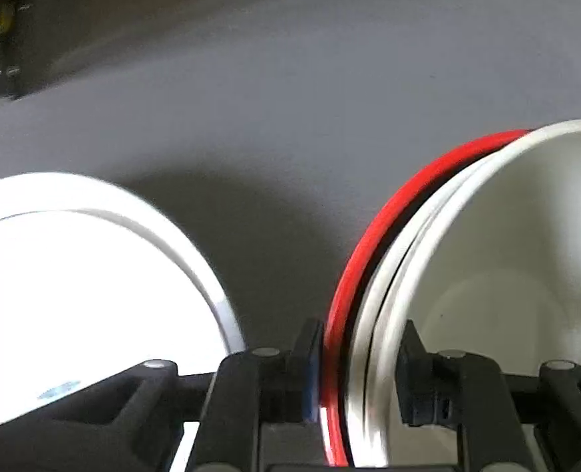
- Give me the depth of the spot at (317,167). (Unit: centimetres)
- 31.1cm
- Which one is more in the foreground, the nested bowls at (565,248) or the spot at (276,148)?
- the nested bowls at (565,248)
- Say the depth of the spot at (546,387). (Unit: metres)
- 0.084m
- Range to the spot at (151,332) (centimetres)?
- 24.9cm
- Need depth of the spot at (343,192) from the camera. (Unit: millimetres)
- 308mm
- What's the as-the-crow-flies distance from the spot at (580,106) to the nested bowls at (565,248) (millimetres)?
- 292mm
